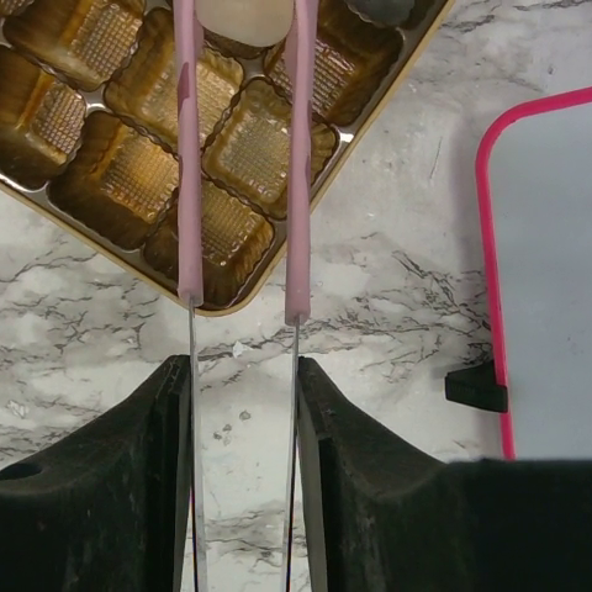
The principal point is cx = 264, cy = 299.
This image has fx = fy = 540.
Prompt: What is the position of the black clip in centimeters, measured from the camera along the axes x right, y down, z forward?
Response: (10.2, 4.2, 25.8)

